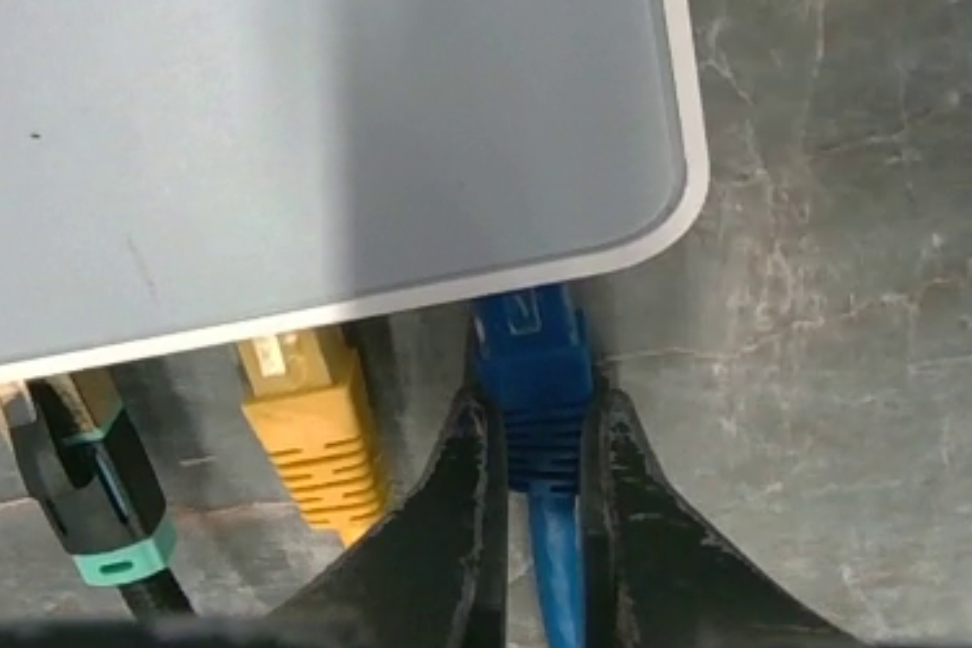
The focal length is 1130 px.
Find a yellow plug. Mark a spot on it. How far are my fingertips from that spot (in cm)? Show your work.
Where the fingertips would meet: pixel (552, 418), depth ≈ 14.9 cm
Yellow plug: pixel (309, 416), depth ≈ 13.3 cm
Forward = object depth - fingertip depth = 13.3 - 14.9 = -1.6 cm
Right of the fingertips ≈ -2.9 cm
Down from the fingertips ≈ -0.2 cm
Total distance = √(forward² + right² + down²) = √((-1.6)² + (-2.9)² + (-0.2)²) = 3.3 cm
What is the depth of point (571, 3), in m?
0.109
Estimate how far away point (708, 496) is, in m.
0.159
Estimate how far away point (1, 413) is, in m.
0.134
